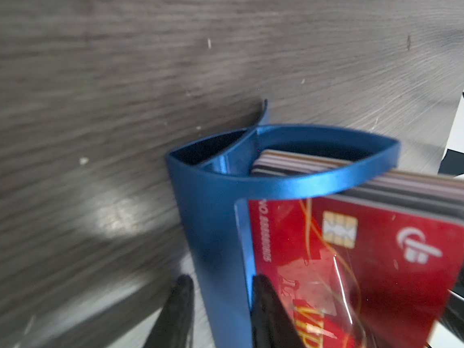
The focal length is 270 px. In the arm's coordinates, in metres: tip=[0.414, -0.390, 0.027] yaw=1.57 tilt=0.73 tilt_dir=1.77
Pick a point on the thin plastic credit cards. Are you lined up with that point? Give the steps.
Thin plastic credit cards: at (368, 263)
Where the gripper would land if lowered straight down: (213, 297)
Gap right in the image ≈ 0.023 m
Gap up in the image ≈ 0.026 m
Image right, in the arm's axes = (cos(yaw), sin(yaw)) = (cos(1.57), sin(1.57)) = (0.001, 1.000)
Image up, in the arm's axes = (-sin(yaw), cos(yaw)) = (-1.000, 0.001)
Move = gap right × image right + gap up × image up = 0.023 × (0.001, 1.000) + 0.026 × (-1.000, 0.001) = (-0.026, 0.023) m
New position = tip + move = (0.414, -0.390) + (-0.026, 0.023) = (0.388, -0.367) m
Distance to move = √((-0.026)² + 0.023²) = 0.035 m
Lined up (within 0.02 m)? 0.035 ≥ 0.02, so no
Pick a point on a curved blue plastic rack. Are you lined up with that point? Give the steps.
Curved blue plastic rack: at (212, 233)
Where the gripper would land if lowered straight down: (213, 297)
Gap right in the image ≈ -0.004 m
Gap up in the image ≈ 0.029 m
Image right, in the arm's axes = (cos(yaw), sin(yaw)) = (cos(1.57), sin(1.57)) = (0.001, 1.000)
Image up, in the arm's axes = (-sin(yaw), cos(yaw)) = (-1.000, 0.001)
Move = gap right × image right + gap up × image up = -0.004 × (0.001, 1.000) + 0.029 × (-1.000, 0.001) = (-0.029, -0.004) m
New position = tip + move = (0.414, -0.390) + (-0.029, -0.004) = (0.385, -0.394) m
Distance to move = √((-0.029)² + (-0.004)²) = 0.029 m
Lined up (within 0.02 m)? 0.029 ≥ 0.02, so no
